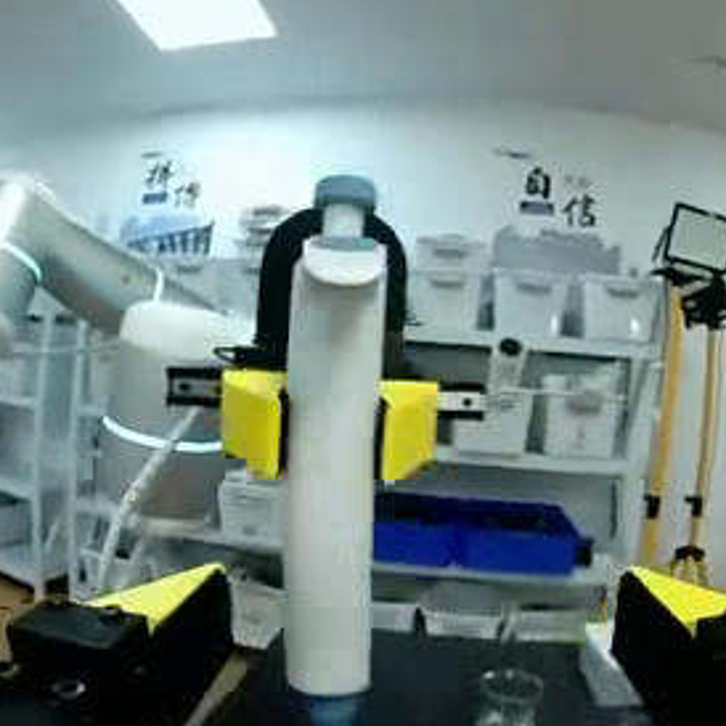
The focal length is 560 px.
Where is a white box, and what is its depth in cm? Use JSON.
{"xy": [531, 300], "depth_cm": 198.7}
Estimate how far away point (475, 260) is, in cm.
208.4
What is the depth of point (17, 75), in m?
2.130
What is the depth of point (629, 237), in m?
2.460
